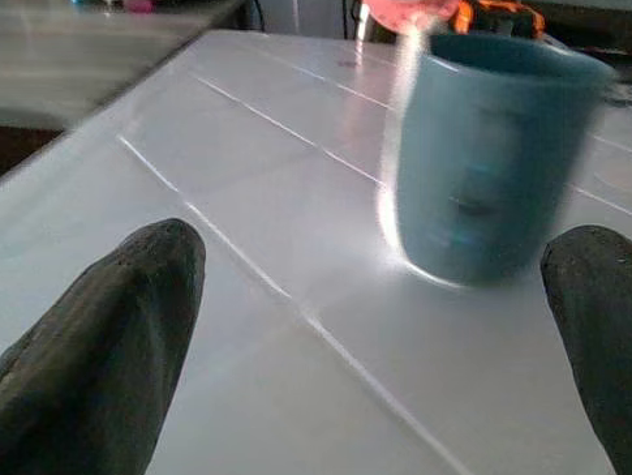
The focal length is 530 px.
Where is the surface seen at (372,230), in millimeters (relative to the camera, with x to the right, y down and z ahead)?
(27, -4, 256)

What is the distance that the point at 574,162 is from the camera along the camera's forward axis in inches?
7.13

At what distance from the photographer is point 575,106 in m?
0.164

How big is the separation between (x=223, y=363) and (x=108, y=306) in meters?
0.113

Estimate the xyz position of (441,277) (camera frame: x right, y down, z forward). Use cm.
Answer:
(5.2, 1.6, 21.8)

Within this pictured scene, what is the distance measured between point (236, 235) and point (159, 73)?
0.292m

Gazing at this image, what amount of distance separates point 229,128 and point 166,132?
0.042 m

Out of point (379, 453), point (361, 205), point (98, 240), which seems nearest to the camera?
point (379, 453)

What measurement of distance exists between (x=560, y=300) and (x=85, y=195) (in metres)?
0.241

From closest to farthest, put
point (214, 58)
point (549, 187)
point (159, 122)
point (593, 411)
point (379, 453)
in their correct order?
point (593, 411)
point (379, 453)
point (549, 187)
point (159, 122)
point (214, 58)

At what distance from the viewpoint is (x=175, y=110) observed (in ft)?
1.289

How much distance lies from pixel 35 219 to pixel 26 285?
0.170 ft

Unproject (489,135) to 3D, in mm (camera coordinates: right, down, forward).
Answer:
(58, -34, 174)

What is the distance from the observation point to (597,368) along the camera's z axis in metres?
0.081

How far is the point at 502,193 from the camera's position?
7.24 inches

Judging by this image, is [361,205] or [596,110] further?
[361,205]

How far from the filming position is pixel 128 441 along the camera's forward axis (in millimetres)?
71

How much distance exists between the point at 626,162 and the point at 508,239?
232 mm

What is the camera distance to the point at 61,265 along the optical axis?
0.218 metres

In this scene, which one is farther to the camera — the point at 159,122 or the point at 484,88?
the point at 159,122

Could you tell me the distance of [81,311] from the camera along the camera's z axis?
68mm

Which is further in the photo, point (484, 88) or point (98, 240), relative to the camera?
point (98, 240)

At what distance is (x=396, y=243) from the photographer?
9.52 inches
